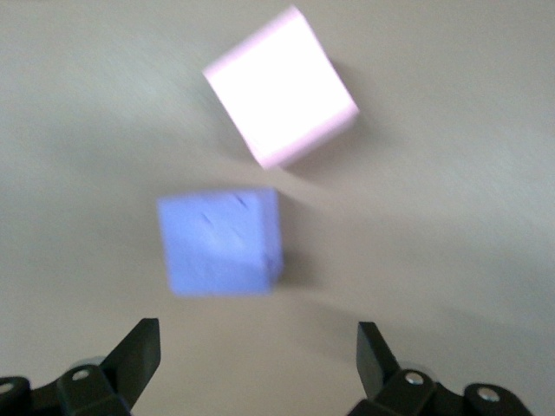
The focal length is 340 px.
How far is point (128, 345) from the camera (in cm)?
12.4
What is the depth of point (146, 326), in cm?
13.9
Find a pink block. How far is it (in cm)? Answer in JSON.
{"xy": [276, 82], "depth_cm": 17.9}
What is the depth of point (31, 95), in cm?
26.7
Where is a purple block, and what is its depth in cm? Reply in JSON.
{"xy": [220, 236], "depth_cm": 19.9}
